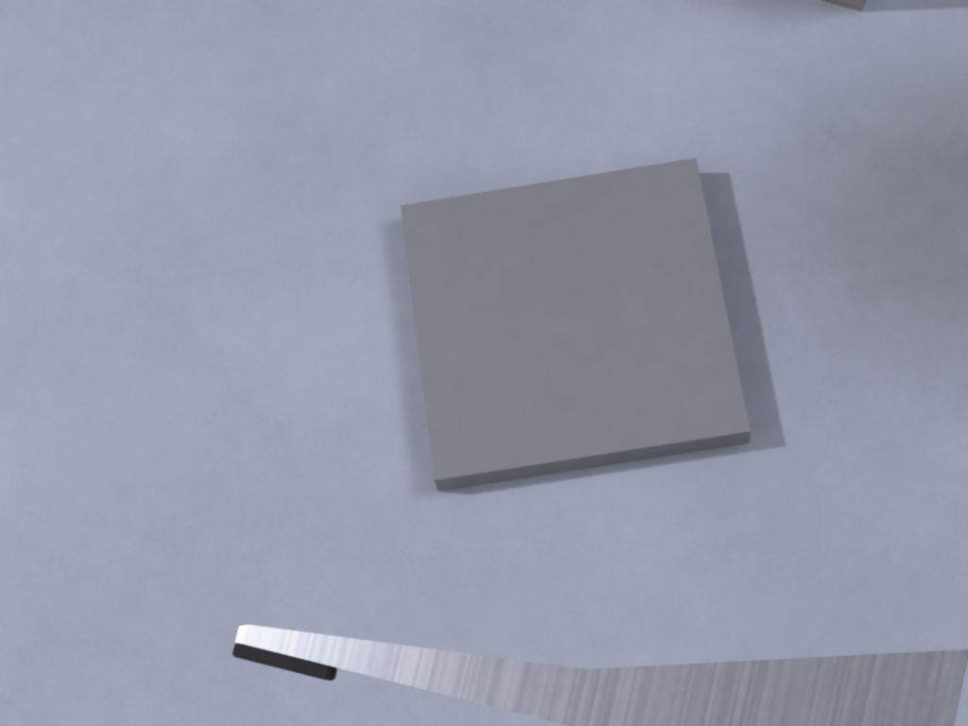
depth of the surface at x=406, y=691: 0.451 metres
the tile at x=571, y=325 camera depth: 0.477 metres
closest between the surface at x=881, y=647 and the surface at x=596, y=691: the surface at x=596, y=691
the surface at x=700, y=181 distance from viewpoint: 0.490 metres
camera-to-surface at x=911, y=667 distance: 0.289 metres
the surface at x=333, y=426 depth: 0.480 metres
